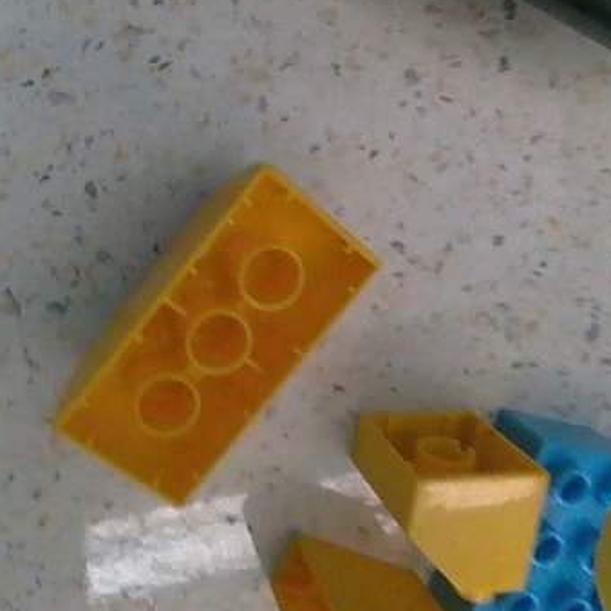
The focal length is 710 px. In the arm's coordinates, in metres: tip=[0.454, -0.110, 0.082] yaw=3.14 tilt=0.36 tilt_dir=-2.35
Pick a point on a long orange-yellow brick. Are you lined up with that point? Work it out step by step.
Long orange-yellow brick: at (217, 331)
Where the gripper would land: (194, 403)
Offset right in the image ≈ 0.006 m
Offset up in the image ≈ 0.014 m
Image right, in the arm's axes = (cos(yaw), sin(yaw)) = (cos(3.14), sin(3.14)) = (-1.000, 0.002)
Image up, in the arm's axes = (-sin(yaw), cos(yaw)) = (-0.002, -1.000)
Move = offset right × image right + offset up × image up = 0.006 × (-1.000, 0.002) + 0.014 × (-0.002, -1.000) = (-0.006, -0.014) m
Target = tip + move = (0.454, -0.110) + (-0.006, -0.014) = (0.448, -0.124) m
Distance to move = √((-0.006)² + (-0.014)²) = 0.015 m
Lined up (within 0.02 m)? 0.015 < 0.02, so yes
